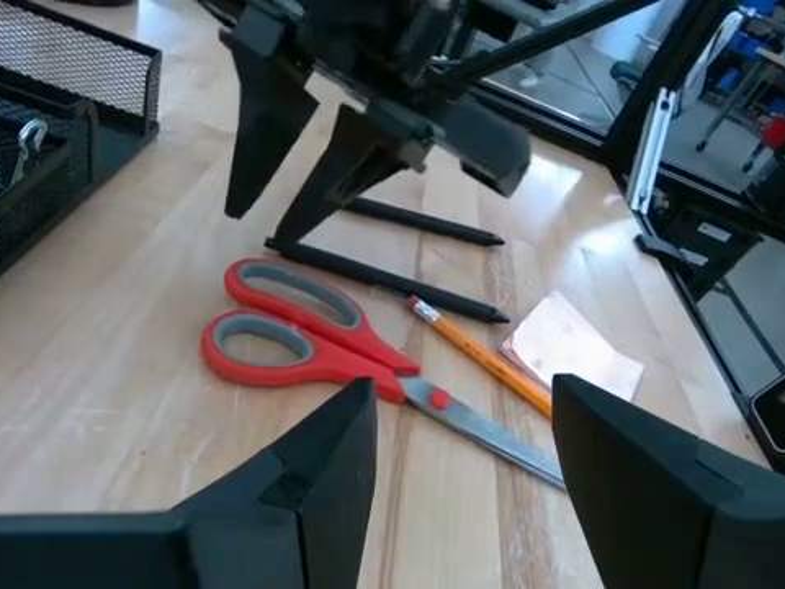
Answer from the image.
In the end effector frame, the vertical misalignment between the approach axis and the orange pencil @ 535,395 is 8.1 cm down.
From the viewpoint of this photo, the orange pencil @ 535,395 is 26.7 cm away.
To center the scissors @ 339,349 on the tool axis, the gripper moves 4.3 cm to the left and 4.7 cm down.
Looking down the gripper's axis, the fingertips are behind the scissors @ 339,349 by 12.0 cm.
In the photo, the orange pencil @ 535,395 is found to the right of the gripper.
